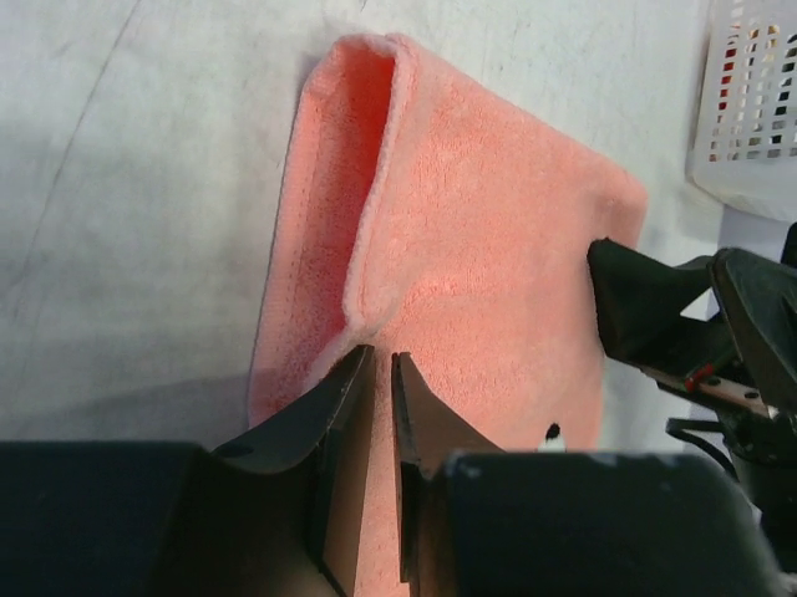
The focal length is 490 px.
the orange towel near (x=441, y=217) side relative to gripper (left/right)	right
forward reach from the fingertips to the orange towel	5 cm
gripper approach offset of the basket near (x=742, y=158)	26 cm
